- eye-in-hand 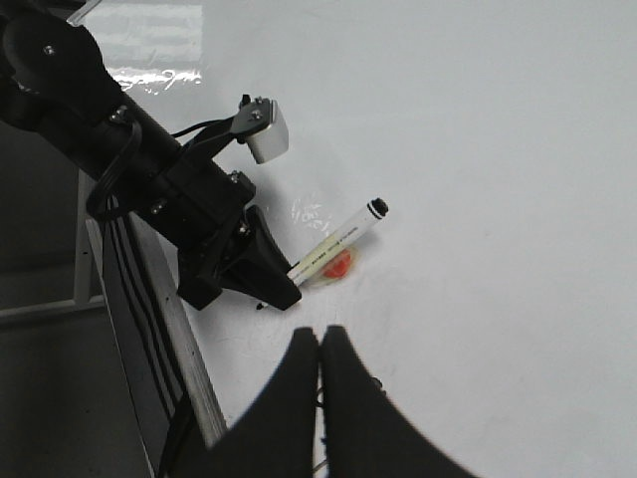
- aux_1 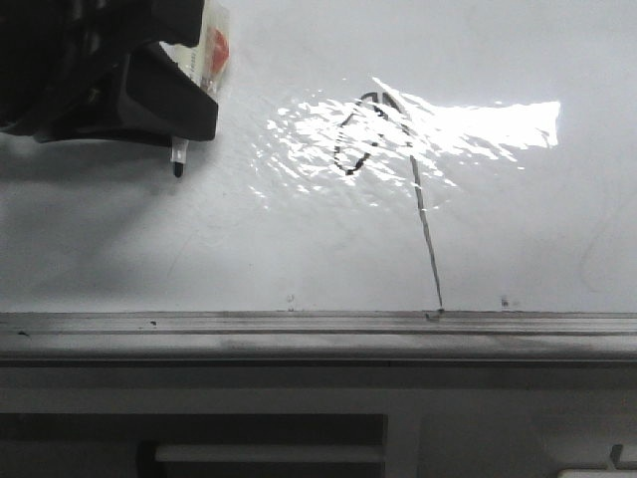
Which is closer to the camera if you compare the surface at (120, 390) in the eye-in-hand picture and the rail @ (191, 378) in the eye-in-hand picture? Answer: rail @ (191, 378) in the eye-in-hand picture
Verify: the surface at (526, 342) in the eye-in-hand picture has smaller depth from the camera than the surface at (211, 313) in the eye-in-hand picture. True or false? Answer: true
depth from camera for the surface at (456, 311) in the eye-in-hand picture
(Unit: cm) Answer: 33.8
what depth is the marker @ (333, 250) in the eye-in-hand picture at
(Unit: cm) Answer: 37.9
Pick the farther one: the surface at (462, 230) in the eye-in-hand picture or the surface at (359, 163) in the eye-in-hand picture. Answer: surface at (359, 163) in the eye-in-hand picture
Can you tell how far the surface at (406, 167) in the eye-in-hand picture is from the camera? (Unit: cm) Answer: 39.8
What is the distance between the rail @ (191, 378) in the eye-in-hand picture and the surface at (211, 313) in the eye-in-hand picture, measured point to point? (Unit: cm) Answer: 5.5
